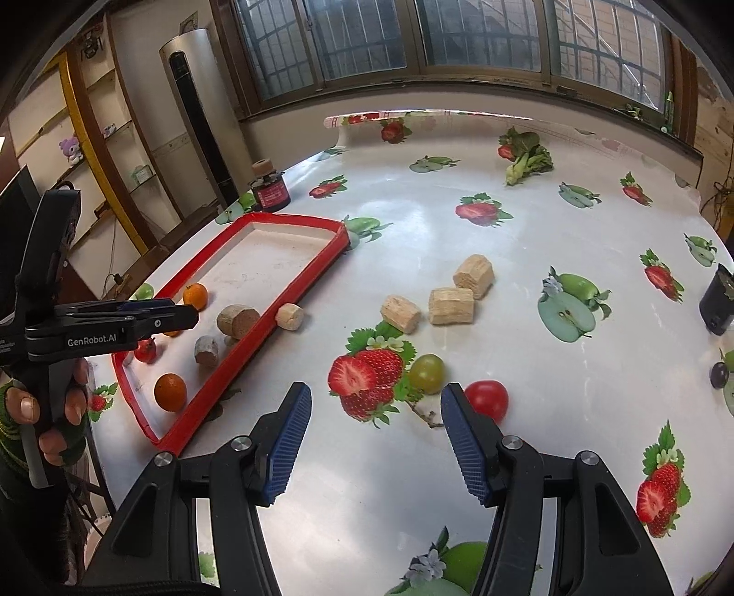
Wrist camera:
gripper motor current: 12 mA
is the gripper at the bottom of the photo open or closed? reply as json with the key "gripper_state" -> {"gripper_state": "open"}
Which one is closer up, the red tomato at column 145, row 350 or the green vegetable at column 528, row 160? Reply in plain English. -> Measured from the camera, the closer of the red tomato at column 145, row 350 and the green vegetable at column 528, row 160 is the red tomato.
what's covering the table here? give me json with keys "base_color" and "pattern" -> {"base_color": "white", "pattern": "fruit print"}
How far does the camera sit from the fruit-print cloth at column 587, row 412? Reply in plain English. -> Looking through the camera, the fruit-print cloth at column 587, row 412 is about 155 mm away.
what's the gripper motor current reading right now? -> 12 mA
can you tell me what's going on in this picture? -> a gripper is held open over a table with a fruit-print cover, with small round fruits, pale chunky pieces and a red-rimmed tray on it, while a hand holds another gripper over the tray.
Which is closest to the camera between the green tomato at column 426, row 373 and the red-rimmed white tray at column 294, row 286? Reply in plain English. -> From the camera's viewpoint, the closer of the green tomato at column 426, row 373 and the red-rimmed white tray at column 294, row 286 is the green tomato.
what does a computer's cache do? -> it keeps recently or often used data close by so it can be reached faster.
